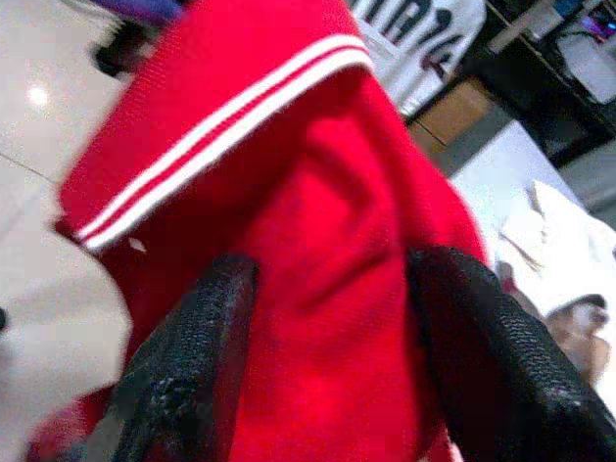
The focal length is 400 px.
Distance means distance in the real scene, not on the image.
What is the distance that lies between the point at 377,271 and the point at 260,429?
0.146 ft

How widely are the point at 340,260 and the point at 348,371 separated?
25 mm

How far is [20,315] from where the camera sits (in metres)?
0.729

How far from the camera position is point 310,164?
0.098m

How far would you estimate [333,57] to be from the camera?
81mm

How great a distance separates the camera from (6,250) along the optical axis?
2.504ft

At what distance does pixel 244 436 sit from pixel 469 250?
7.4 centimetres

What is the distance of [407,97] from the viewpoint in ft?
2.848

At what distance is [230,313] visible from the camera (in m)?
0.075

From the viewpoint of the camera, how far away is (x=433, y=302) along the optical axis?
8.9 centimetres

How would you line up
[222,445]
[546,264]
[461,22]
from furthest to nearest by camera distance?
1. [461,22]
2. [546,264]
3. [222,445]

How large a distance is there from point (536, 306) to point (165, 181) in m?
0.430

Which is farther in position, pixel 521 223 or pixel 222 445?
pixel 521 223

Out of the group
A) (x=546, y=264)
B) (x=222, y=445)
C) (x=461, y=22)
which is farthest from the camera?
(x=461, y=22)

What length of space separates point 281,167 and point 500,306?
58mm

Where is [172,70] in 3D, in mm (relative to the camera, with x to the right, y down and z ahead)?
(-29, -34, 83)

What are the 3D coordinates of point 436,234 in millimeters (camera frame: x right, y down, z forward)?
(32, 1, 100)

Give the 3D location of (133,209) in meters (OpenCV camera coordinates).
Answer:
(-0.033, -0.004, 0.074)

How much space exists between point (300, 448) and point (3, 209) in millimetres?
940

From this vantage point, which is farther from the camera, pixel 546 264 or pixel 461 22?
pixel 461 22

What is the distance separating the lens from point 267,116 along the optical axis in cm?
7.7

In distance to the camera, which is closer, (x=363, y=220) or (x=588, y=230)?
(x=363, y=220)

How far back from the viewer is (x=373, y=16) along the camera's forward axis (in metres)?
0.755
